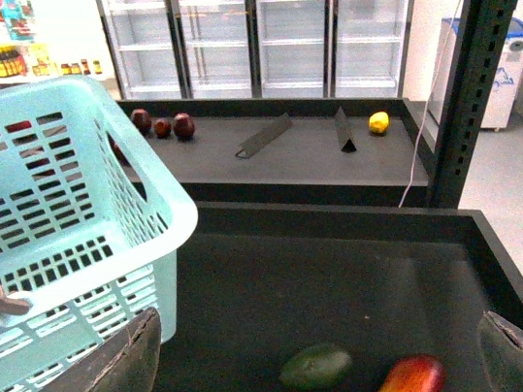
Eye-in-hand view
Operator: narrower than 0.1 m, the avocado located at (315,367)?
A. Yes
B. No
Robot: A
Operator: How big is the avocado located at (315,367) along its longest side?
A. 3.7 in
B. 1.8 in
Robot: A
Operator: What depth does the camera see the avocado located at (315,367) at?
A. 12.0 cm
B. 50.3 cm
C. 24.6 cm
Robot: B
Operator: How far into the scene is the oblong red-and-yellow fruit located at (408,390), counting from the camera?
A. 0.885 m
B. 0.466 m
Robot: B
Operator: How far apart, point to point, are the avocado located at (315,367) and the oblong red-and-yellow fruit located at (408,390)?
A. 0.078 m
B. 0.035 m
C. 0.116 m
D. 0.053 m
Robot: C
